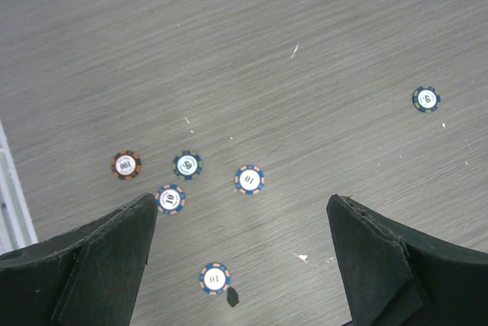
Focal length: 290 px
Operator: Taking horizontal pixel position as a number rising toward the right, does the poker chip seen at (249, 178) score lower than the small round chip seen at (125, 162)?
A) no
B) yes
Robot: A)
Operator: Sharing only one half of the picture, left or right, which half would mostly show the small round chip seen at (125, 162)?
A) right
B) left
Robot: B)
